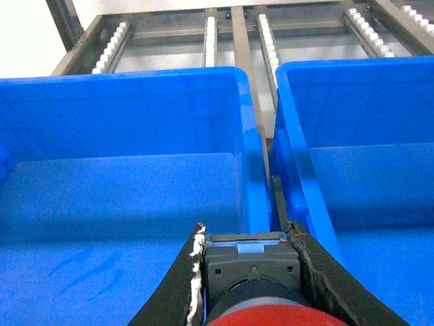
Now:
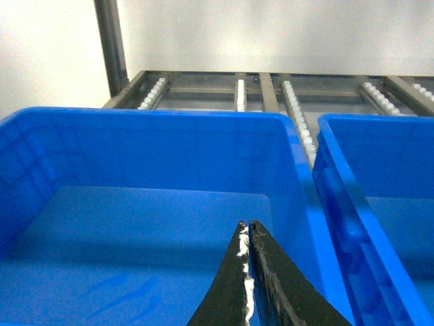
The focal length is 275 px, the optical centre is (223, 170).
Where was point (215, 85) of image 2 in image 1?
[184, 26]
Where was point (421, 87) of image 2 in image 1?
[412, 9]
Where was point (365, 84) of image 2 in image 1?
[350, 11]
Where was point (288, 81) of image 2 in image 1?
[264, 15]
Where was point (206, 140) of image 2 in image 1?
[157, 104]
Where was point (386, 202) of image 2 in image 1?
[356, 151]
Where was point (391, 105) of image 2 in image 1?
[375, 35]
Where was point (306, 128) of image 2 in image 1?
hidden
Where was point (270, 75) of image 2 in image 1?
[244, 8]
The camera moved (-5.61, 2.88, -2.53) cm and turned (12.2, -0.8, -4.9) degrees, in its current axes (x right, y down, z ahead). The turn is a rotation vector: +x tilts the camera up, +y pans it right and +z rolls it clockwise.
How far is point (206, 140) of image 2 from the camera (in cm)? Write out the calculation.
In image 1: (157, 104)
Lens distortion: small
Without the rotation = (157, 104) rotated by (-12.2, 0.8, 4.9) degrees = (166, 159)
Disparity in x = 166 − 206 = -40 px
Pixels from centre = 166 − 223 = -57 px
Depth = (focal length × move right − pixels from centre × move ahead) ÷ disparity = (275 × (-5.61) − (-57) × (-2.53)) ÷ (-40) = (-1542.75 − 144.21) ÷ (-40) = -1686.96 ÷ (-40) = 42.2 cm
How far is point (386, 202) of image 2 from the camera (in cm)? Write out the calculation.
In image 1: (356, 151)
Lens distortion: small
Without the rotation = (356, 151) rotated by (-12.2, 0.8, 4.9) degrees = (361, 222)
Disparity in x = 361 − 386 = -25 px
Pixels from centre = 361 − 223 = 138 px
Depth = (focal length × move right − pixels from centre × move ahead) ÷ disparity = (275 × (-5.61) − 138 × (-2.53)) ÷ (-25) = (-1542.75 − (-349.14)) ÷ (-25) = -1193.61 ÷ (-25) = 47.7 cm
